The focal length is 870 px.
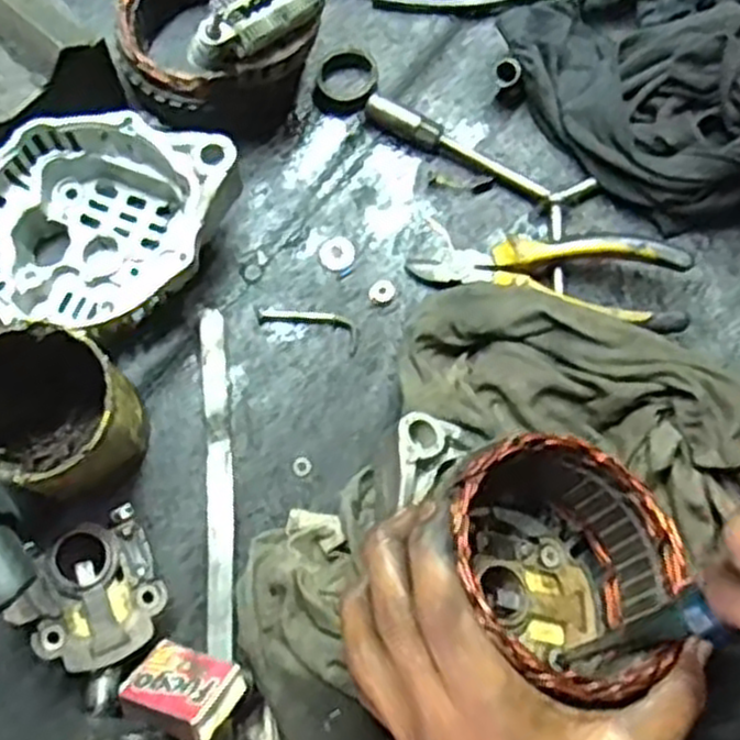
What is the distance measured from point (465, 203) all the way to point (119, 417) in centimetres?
25.8

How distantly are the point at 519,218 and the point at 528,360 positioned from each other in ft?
0.350

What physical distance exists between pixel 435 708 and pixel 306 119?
0.361 metres

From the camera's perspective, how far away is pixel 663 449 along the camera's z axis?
0.464 meters

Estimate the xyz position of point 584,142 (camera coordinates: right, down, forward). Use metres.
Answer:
(0.131, -0.140, 0.530)

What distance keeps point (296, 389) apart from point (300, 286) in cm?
6.3

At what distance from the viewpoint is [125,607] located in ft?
1.499

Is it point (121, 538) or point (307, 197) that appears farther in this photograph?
point (307, 197)

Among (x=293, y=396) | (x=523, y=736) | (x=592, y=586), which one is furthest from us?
(x=293, y=396)

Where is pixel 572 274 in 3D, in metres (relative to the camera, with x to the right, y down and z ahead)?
(0.121, -0.059, 0.529)

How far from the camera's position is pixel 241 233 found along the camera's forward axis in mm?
529

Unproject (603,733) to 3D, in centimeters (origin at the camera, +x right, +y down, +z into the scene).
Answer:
(9.0, 14.1, 36.0)

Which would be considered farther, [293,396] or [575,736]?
[293,396]

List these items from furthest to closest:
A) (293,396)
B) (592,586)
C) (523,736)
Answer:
(293,396) > (592,586) > (523,736)

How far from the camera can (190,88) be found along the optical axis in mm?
493

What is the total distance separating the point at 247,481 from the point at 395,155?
0.225 meters

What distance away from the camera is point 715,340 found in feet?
1.729

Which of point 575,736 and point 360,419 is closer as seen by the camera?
point 575,736

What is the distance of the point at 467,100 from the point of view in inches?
22.22

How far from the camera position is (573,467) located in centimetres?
41.7

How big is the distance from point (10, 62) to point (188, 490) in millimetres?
263

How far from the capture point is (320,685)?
46.6 cm

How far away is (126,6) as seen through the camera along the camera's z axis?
50.3 centimetres
